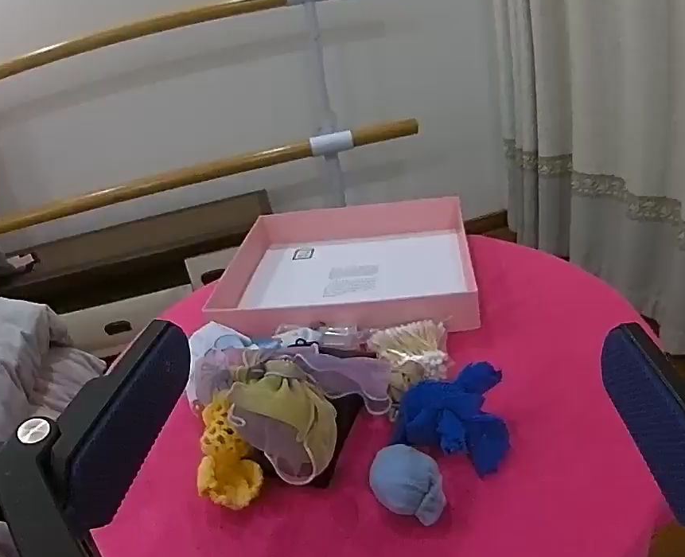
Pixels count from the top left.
1. Estimate the camera's range to the spot at pixel (458, 439). (Unit: centimeters)
36.5 cm.
2. Is the spot at pixel (500, 472) more distant from the camera than 80 cm?
no
3. Check if the spot at pixel (575, 225) is closer to camera than the spot at pixel (460, 447).
no
4. Which is farther away in this picture, the spot at pixel (151, 226) or the spot at pixel (128, 192)?
Probably the spot at pixel (151, 226).
